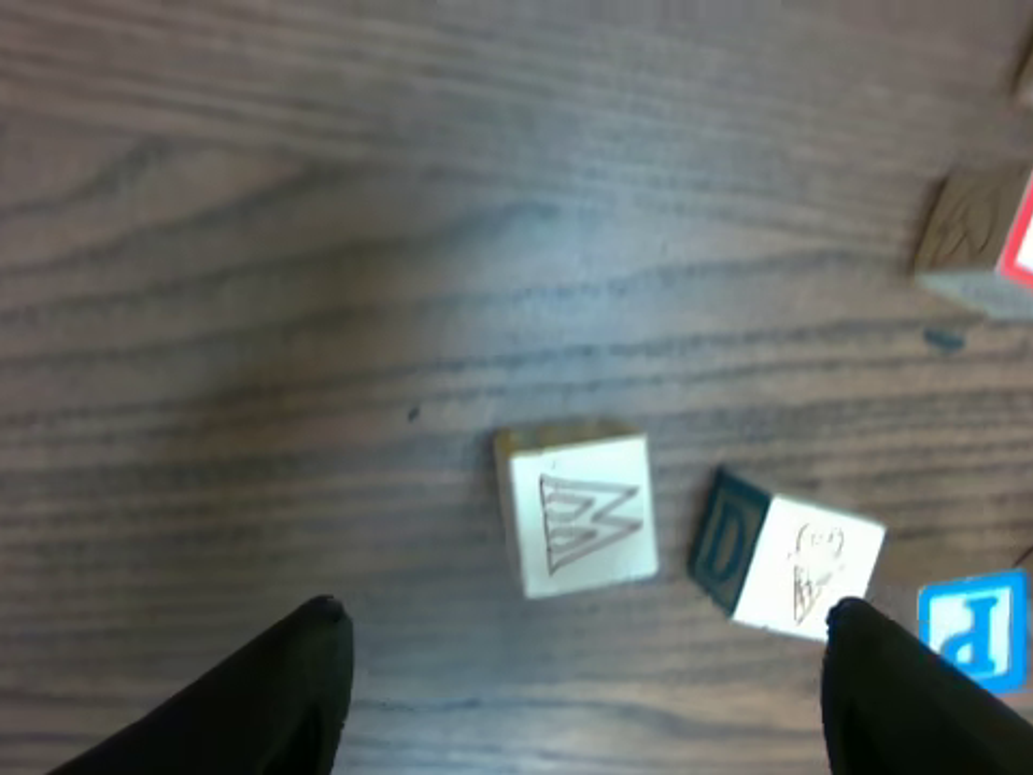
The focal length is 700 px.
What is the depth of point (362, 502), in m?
0.164
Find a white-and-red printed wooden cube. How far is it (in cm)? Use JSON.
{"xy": [1021, 248], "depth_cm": 15.7}
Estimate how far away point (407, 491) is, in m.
0.166
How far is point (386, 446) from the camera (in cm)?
16.4
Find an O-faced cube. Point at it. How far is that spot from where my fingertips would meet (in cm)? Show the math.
Where the fingertips would meet: pixel (570, 637), depth ≈ 9.5 cm
O-faced cube: pixel (782, 558), depth ≈ 15.4 cm
Ahead = object depth − fingertip depth = 15.4 − 9.5 = 5.9 cm
Right of the fingertips ≈ 4.6 cm
Down from the fingertips ≈ 0.4 cm
Distance = √(ahead² + right² + down²) = √(5.9² + 4.6² + 0.4²) = 7.5 cm
